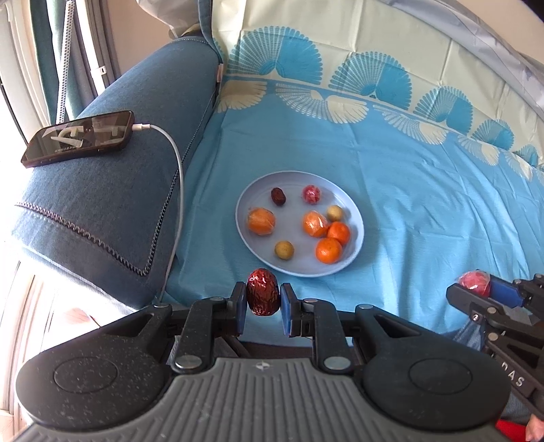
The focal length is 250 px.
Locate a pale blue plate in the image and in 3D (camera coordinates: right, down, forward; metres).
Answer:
(354, 218), at (0.145, -0.015, 0.394)

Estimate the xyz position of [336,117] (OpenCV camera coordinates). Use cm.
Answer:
(18.9, -28.9, 60.5)

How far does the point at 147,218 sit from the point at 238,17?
0.588 meters

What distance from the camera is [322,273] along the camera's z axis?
0.332 m

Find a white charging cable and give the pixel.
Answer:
(181, 190)

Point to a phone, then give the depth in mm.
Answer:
(78,138), 235 mm

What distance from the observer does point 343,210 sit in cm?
41.1

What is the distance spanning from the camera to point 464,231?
417 millimetres

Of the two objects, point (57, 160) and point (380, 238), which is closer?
point (57, 160)

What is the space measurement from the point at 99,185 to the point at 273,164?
324 millimetres

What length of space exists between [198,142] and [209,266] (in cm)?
29.5

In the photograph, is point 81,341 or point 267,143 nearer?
point 81,341

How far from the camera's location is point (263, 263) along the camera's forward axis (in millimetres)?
347

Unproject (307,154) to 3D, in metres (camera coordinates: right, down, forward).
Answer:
(0.089, -0.150, 0.506)

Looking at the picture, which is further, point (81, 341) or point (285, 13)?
point (285, 13)

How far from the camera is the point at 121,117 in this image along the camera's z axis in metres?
0.266

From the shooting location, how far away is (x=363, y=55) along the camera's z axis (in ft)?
1.834

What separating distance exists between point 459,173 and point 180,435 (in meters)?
0.767

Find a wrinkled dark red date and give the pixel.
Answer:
(262, 296)

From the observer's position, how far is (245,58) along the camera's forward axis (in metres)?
0.576

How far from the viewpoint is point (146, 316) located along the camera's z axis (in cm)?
8.5
